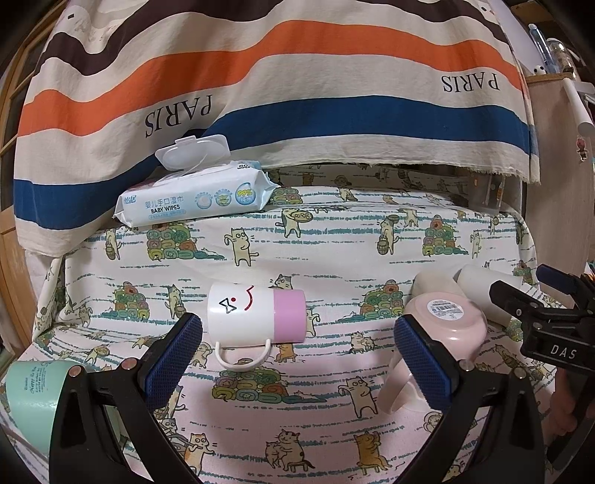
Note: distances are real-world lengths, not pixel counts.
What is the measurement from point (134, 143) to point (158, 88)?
77mm

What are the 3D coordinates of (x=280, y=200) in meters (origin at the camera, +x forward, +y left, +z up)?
(0.361, 0.024, 0.076)

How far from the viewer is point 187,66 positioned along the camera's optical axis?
0.693 feet

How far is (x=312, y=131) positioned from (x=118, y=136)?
277mm

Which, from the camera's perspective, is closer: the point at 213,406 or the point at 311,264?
the point at 213,406

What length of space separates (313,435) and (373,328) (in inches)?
6.92

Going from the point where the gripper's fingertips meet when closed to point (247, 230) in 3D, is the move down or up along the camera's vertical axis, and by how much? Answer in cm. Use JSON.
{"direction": "up", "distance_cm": 5.7}

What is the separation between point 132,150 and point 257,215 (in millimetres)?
190

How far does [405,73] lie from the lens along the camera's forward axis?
0.840 ft

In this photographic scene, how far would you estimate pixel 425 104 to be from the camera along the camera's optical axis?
279mm

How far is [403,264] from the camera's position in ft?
1.015

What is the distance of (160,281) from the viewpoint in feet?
0.936

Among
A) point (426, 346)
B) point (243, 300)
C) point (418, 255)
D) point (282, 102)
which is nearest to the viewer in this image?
point (426, 346)

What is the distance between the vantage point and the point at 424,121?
292 millimetres

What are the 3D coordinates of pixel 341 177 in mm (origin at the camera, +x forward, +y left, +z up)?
(426, -90, 139)

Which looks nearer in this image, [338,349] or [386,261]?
[338,349]

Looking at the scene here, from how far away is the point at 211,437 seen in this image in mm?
133

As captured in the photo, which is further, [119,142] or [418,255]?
[418,255]

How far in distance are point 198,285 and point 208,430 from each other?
19.4 cm

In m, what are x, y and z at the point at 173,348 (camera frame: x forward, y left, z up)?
(0.077, 0.050, -0.041)

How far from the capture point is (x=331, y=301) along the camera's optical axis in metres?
0.316

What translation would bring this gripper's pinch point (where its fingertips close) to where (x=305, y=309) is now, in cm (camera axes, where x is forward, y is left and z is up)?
(11.2, -1.0, -3.1)

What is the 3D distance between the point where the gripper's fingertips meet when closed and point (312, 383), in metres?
0.124

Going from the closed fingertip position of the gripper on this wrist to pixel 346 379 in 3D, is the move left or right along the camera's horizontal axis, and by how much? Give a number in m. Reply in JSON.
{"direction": "right", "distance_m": 0.052}

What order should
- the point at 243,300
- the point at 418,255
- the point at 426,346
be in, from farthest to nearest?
the point at 418,255
the point at 243,300
the point at 426,346

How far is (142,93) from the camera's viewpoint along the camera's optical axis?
0.179 m

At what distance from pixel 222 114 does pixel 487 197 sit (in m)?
0.480
